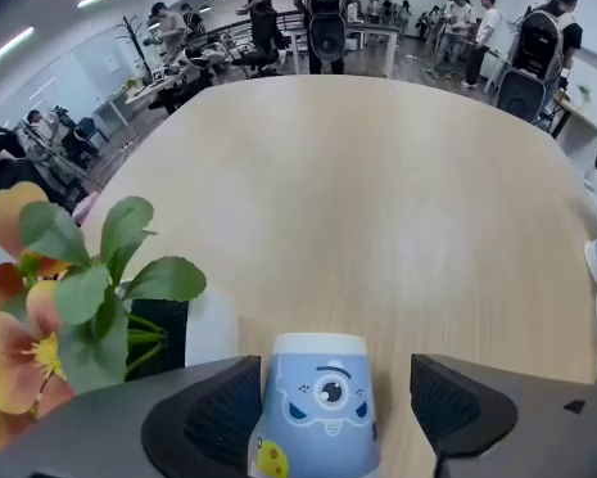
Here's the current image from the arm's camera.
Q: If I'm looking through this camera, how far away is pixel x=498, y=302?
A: approximately 0.112 m
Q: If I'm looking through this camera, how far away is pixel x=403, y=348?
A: approximately 0.118 m
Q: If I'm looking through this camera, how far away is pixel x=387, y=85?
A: approximately 0.361 m
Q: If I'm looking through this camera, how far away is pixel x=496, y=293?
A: approximately 0.116 m
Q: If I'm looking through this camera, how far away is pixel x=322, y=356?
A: approximately 0.083 m
